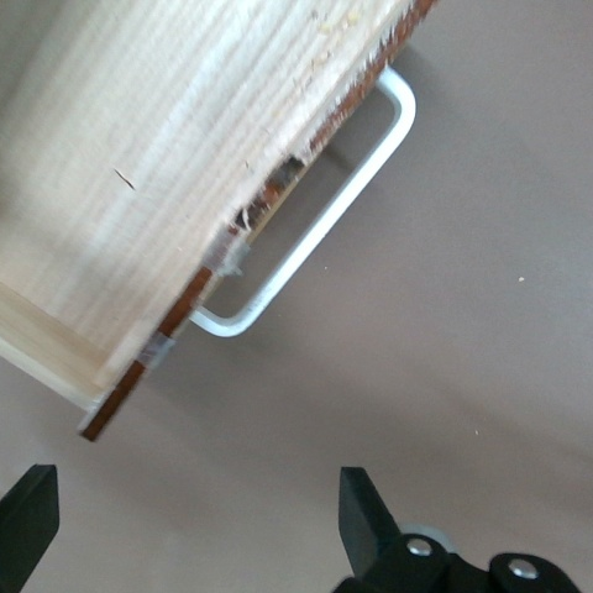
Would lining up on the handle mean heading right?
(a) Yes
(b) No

(a) Yes

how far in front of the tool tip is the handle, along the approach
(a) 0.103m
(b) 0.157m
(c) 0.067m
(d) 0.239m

(a) 0.103m

